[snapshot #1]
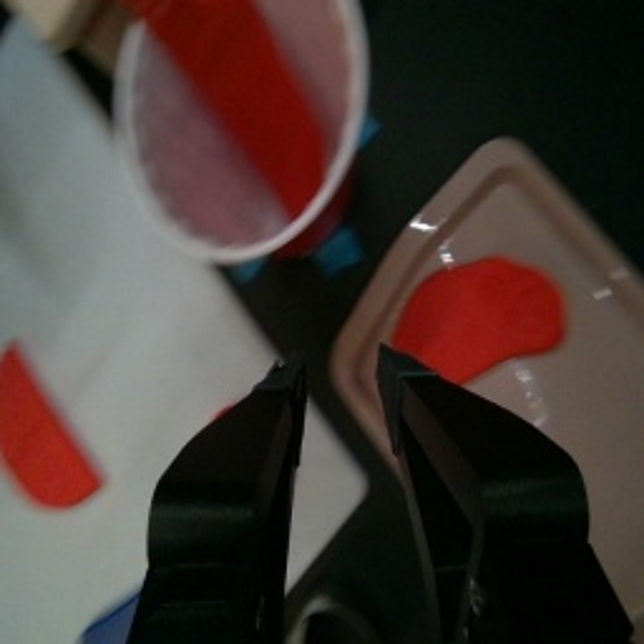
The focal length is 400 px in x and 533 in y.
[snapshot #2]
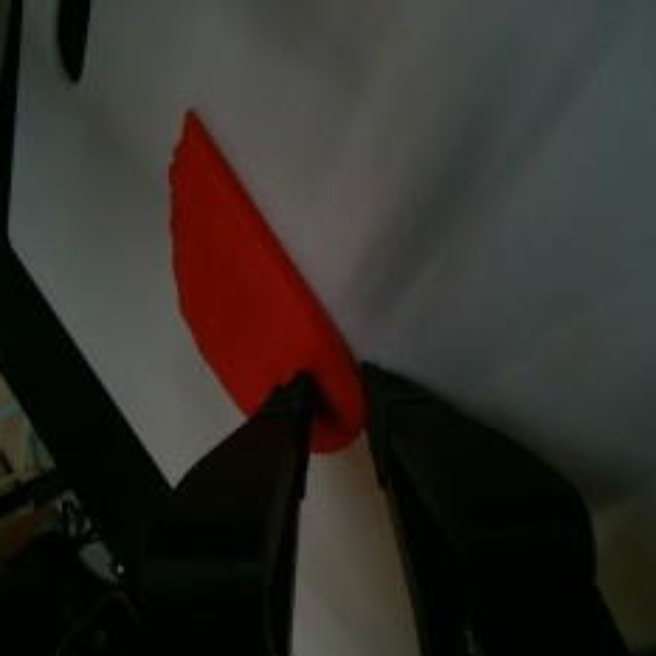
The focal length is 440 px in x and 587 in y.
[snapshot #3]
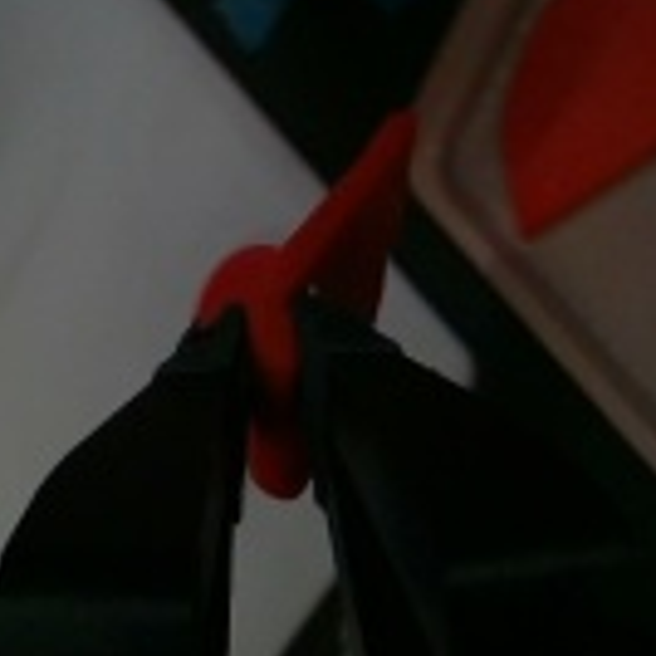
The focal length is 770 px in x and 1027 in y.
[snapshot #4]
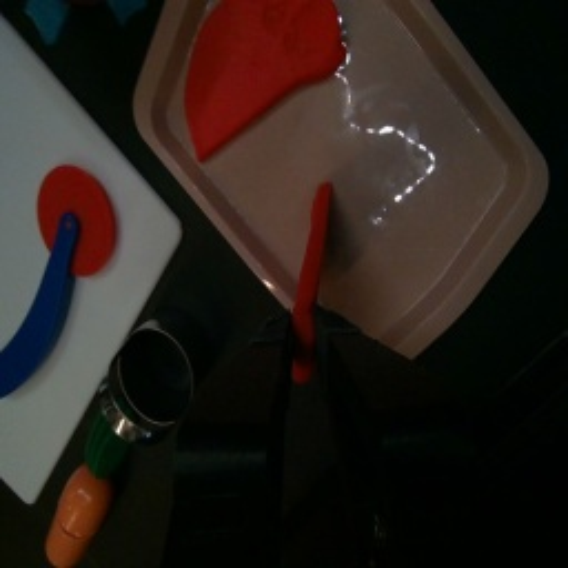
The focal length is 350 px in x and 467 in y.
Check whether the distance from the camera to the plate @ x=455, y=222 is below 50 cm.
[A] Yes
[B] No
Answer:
A
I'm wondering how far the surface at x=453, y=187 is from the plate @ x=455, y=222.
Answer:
1.6 cm
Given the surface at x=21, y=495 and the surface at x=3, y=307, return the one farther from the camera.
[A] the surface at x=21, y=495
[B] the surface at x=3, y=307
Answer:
A
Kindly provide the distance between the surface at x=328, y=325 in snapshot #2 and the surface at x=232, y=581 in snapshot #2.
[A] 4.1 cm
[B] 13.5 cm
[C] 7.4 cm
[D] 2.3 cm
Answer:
C
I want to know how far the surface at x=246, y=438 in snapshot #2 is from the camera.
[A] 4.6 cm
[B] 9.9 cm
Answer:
B
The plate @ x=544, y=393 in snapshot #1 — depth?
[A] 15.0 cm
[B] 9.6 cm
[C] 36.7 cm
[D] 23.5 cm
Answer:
D
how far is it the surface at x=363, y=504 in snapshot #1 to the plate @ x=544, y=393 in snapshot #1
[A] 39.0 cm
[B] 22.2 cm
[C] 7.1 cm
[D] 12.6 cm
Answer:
D
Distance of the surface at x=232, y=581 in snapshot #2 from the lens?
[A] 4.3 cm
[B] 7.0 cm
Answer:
B
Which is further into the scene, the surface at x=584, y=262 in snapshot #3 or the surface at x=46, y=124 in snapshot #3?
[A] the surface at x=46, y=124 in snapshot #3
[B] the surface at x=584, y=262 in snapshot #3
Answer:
A
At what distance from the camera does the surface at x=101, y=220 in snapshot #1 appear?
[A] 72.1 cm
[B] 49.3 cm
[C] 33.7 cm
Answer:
C
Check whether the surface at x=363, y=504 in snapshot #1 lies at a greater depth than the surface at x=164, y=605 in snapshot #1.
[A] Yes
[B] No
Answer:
A
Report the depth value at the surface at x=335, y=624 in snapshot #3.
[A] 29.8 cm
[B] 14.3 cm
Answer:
A
